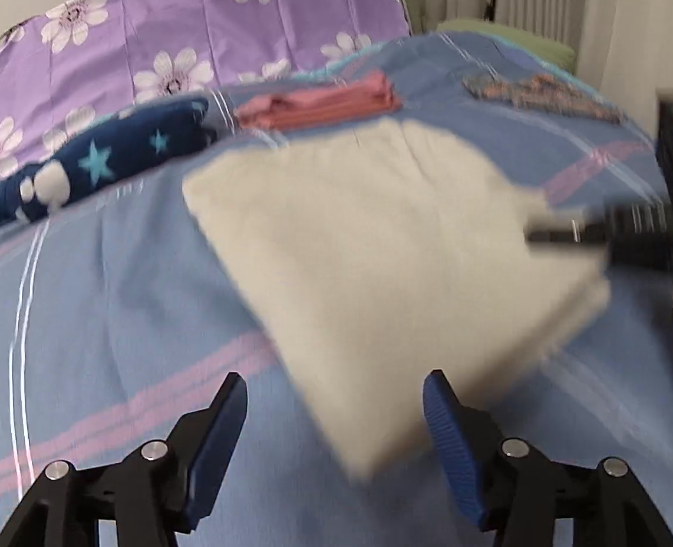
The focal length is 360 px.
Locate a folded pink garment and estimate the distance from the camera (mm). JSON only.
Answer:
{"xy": [319, 106], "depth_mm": 432}

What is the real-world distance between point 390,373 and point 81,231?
0.341m

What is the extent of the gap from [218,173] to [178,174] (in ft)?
0.288

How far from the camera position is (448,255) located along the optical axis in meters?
0.197

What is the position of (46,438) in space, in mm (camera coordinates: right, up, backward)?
(-181, -100, -154)

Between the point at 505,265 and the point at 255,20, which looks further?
the point at 255,20

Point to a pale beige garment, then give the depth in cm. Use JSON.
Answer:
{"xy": [390, 257], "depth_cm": 20.2}

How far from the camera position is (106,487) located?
59 mm

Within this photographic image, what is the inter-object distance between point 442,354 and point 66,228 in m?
0.394

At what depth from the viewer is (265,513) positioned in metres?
0.134

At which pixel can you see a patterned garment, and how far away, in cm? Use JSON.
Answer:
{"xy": [537, 95], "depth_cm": 52.0}

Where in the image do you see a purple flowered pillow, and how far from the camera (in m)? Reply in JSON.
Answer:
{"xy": [201, 21], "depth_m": 0.846}

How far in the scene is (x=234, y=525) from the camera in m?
0.129

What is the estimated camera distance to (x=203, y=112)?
0.498 meters

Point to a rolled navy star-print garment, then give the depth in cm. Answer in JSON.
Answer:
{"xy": [107, 162], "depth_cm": 38.2}

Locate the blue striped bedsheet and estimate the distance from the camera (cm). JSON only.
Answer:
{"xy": [48, 328], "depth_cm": 21.6}

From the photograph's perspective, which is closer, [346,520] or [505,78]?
[346,520]

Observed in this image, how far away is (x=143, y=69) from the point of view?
0.814 metres

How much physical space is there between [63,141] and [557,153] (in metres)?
1.094

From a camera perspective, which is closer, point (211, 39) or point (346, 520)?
point (346, 520)

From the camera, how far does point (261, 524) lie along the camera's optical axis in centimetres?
13.0

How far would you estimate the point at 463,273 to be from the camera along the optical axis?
0.607 feet

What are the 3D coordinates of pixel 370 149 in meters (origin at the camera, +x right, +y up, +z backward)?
(0.031, 0.113, -0.318)
